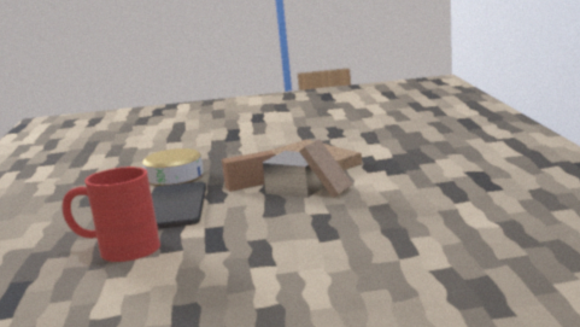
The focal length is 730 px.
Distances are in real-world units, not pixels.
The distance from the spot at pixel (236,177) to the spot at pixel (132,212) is 9.2 inches.
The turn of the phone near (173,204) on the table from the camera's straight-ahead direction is 1 deg.
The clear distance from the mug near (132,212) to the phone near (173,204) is 0.9 inches.
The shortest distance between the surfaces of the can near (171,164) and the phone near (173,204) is 0.5 inches.
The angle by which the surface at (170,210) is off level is 0 deg.
